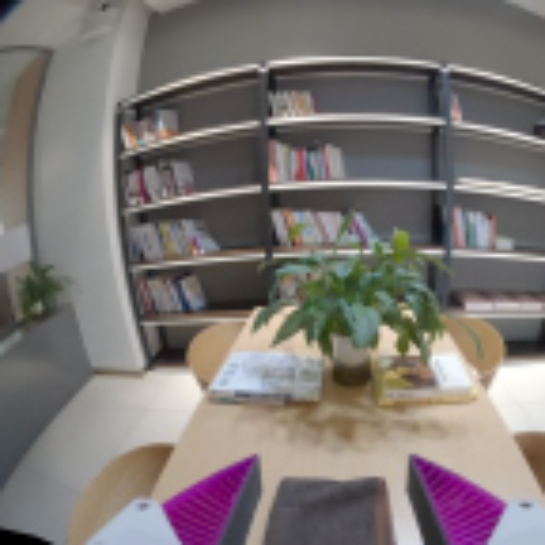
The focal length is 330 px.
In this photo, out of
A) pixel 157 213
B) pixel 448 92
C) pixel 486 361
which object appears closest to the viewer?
pixel 486 361

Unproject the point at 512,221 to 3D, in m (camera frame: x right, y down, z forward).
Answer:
(1.672, -0.451, 1.903)

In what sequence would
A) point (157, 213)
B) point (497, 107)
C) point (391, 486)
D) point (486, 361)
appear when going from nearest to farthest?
point (391, 486)
point (486, 361)
point (497, 107)
point (157, 213)

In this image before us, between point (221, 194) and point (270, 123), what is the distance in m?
0.536

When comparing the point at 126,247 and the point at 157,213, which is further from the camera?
the point at 157,213

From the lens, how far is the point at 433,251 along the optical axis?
74.22 inches

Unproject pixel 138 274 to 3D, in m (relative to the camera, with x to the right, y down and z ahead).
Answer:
(-1.032, -0.023, 2.394)

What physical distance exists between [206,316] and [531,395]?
7.342ft

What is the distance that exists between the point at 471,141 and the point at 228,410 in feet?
7.183

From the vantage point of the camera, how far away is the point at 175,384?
2.215m

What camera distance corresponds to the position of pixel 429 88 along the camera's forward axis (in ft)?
5.873

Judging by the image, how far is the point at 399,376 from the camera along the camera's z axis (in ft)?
2.211

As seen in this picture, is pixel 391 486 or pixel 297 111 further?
pixel 297 111

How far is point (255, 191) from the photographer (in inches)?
78.24

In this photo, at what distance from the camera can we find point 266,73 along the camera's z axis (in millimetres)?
1769

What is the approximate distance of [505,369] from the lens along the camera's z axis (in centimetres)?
181.9

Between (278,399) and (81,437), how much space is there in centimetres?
176.5

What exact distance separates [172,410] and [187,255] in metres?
1.024

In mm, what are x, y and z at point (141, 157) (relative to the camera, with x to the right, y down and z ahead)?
(-1023, -914, 2294)

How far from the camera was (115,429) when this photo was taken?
1743 mm

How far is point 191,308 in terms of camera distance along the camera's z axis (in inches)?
92.79

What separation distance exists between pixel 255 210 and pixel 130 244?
0.952 meters

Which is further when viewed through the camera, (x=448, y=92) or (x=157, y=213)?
(x=157, y=213)
